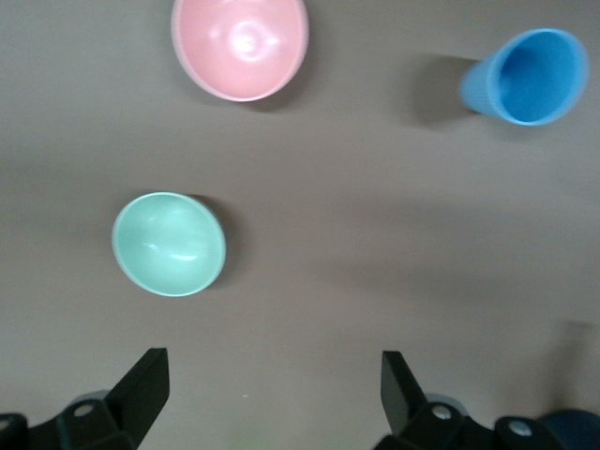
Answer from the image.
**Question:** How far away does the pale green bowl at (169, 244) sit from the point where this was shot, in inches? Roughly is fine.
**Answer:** Approximately 19 in

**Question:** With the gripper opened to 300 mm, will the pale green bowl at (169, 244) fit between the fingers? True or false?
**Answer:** True

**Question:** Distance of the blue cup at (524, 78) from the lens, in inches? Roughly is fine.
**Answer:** Approximately 16 in

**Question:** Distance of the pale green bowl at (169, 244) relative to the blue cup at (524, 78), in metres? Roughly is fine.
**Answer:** Approximately 0.47 m

